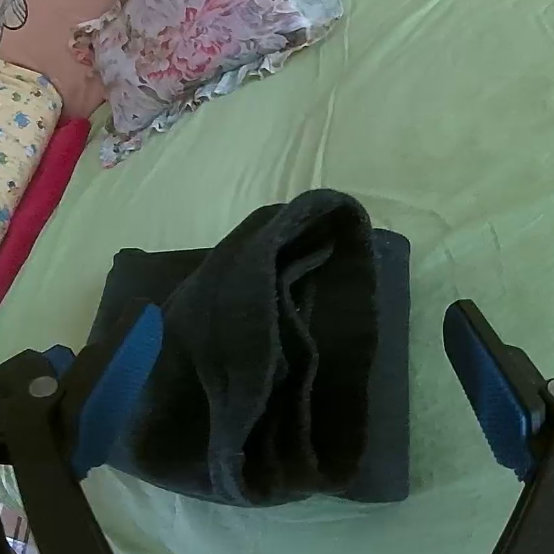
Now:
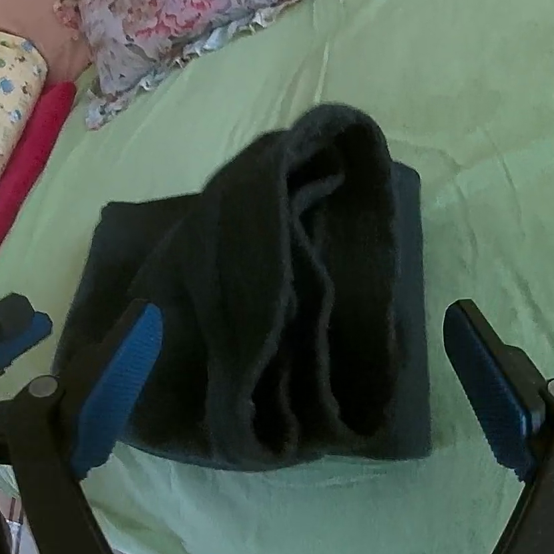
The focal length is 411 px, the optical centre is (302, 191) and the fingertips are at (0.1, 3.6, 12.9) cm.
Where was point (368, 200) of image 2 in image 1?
[352, 274]
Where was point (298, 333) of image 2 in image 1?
[284, 394]
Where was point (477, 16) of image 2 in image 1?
[475, 69]
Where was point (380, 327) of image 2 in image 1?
[359, 390]
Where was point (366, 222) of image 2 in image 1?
[349, 294]
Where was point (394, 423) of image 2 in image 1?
[370, 473]
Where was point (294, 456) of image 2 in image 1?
[280, 498]
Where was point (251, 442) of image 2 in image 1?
[243, 484]
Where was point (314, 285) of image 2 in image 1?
[300, 351]
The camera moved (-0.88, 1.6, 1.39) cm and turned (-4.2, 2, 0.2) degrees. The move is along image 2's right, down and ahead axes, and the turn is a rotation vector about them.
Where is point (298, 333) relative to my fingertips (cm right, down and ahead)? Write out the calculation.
Match in image 1: (284, 394)
Lens distortion: large, but it has little effect on this depth
Without the rotation = (284, 394) rotated by (4.2, -2, -0.2) degrees = (271, 358)
Shift in x = 271 - 298 = -27 px
Pixels from centre = 271 - 302 = -31 px
Depth = (focal length × move right - pixels from centre × move ahead) / shift = (411 × (-0.88) - (-31) × 1.39) / (-27) = (-361.68 - (-43.09)) / (-27) = -318.59 / (-27) = 11.8 cm
Right of the camera ≈ -0.1 cm
Down from the camera ≈ 4.3 cm
From the fingertips = (right, down, depth) - fingertips = (-0.1, 4.3, 11.8) - (0.1, 3.6, 12.9) = (-0.2, 0.7, -1.1) cm
Would closing now pinch that exact spot? yes
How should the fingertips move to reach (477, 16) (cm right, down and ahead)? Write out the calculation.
Match in image 1: (475, 69)
Lens distortion: too large to triangulate
Depth ≈ 26.0 cm
Right of the camera ≈ 12.7 cm
Down from the camera ≈ -12.7 cm
From the fingertips = (right, down, depth) - fingertips = (12.7, -12.7, 26.0) - (0.1, 3.6, 12.9) = (12.6, -16.3, 13.1) cm
Would closing now pinch that exact spot? no
